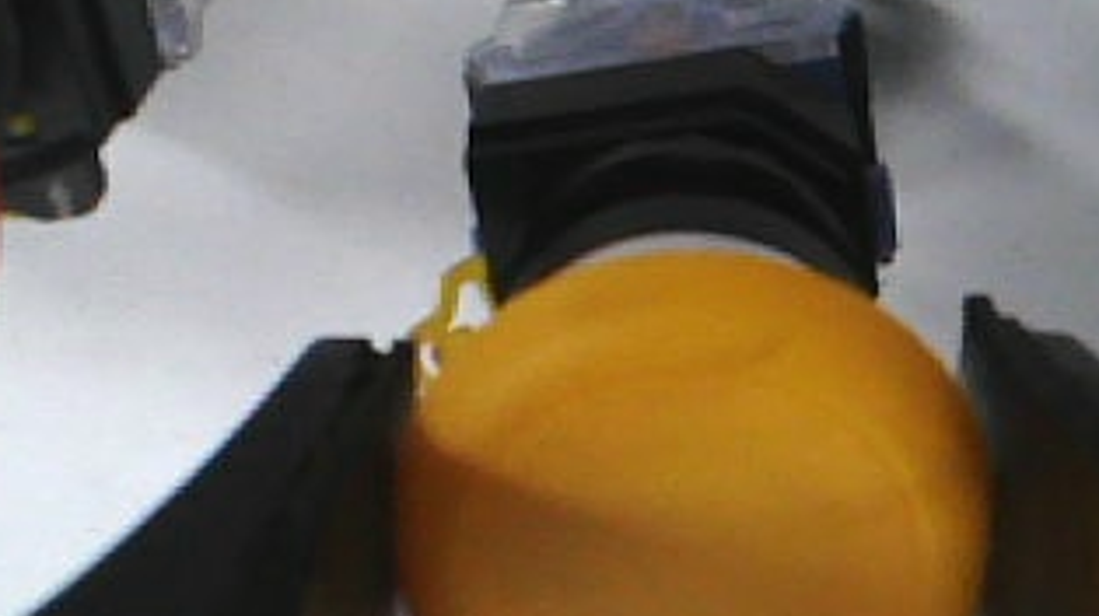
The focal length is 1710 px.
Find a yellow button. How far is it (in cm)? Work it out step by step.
Position in the image: (698, 477)
Opposite edges: (400, 519), (985, 519)
Size in pixels = 985 - 400 = 585 px
True size ≈ 3.8 cm
Depth = focal length * true size / size in pixels = 1710 * 3.8 / 585 = 11.1 cm
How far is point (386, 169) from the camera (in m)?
0.179
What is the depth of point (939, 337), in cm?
18.9
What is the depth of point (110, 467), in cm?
19.2
